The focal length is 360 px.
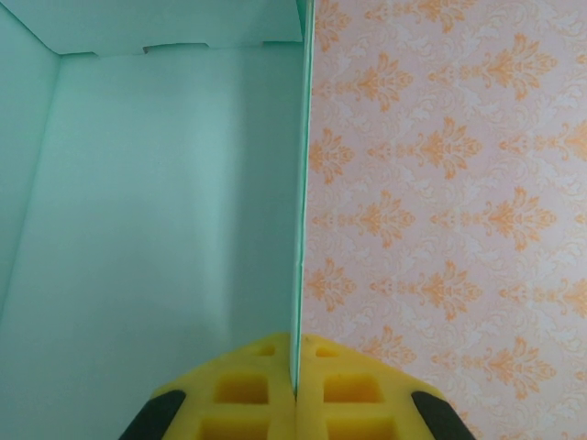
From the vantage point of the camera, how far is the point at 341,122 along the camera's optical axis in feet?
1.269

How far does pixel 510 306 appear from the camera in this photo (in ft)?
1.124

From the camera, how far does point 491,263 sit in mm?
346

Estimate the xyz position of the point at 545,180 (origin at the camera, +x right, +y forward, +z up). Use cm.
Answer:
(23.0, 32.9, 3.4)

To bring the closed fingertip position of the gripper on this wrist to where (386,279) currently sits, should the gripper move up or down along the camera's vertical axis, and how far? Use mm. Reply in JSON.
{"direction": "down", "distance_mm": 31}

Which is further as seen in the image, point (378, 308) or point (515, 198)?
point (378, 308)

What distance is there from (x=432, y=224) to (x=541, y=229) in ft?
0.316

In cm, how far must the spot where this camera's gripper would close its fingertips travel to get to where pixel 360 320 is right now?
31.4

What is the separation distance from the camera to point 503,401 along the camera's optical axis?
347 millimetres

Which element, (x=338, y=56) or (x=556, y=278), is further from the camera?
(x=338, y=56)

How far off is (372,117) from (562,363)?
297mm

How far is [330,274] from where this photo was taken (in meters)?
0.398

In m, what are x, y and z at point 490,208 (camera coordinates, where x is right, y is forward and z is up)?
(0.187, 0.345, 0.008)

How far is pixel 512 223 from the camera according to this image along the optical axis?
1.113ft

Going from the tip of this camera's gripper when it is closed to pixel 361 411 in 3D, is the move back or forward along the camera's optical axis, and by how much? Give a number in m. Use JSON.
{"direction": "back", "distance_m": 0.034}

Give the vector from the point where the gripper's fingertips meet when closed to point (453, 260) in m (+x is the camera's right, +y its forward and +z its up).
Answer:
(0.156, 0.264, -0.009)

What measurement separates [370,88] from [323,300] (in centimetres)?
23.5

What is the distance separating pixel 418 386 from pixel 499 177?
33.3 cm

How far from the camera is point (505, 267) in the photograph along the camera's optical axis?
34.2 cm

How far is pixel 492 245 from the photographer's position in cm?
34.5

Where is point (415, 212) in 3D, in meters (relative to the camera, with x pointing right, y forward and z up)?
(0.121, 0.367, 0.005)

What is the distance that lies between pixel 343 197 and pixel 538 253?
0.634 ft

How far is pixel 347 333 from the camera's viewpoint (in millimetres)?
395
